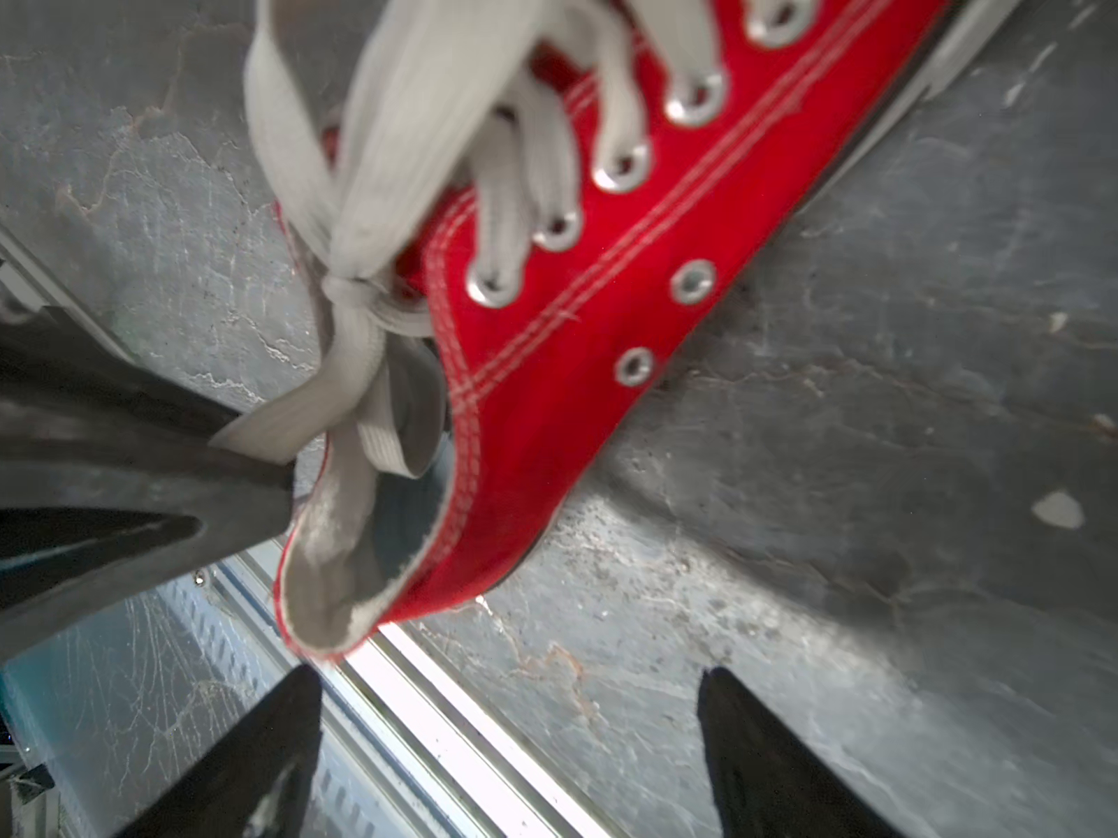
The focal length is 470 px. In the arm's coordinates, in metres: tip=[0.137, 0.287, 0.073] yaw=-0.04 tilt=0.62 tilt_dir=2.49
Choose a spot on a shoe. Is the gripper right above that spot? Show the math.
Shoe: at (562, 158)
Where the gripper would land: (623, 565)
Gap right in the image ≈ 0.009 m (as if seen from straight overhead; perspective puts the point's pixel left of the landing spot)
Gap up in the image ≈ 0.091 m
Image right, in the arm's axes = (cos(yaw), sin(yaw)) = (cos(-0.04), sin(-0.04)) = (0.999, -0.040)
Image up, in the arm's axes = (-sin(yaw), cos(yaw)) = (0.040, 0.999)
Move = gap right * image right + gap up * image up = 0.009 * (0.999, -0.040) + 0.091 * (0.040, 0.999) = (0.013, 0.091) m
New position = tip + move = (0.137, 0.287) + (0.013, 0.091) = (0.150, 0.378) m
Length of the move = sqrt(0.013^2 + 0.091^2) = 0.092 m
Lined up (within 0.02 m)? 0.092 >= 0.02, so no
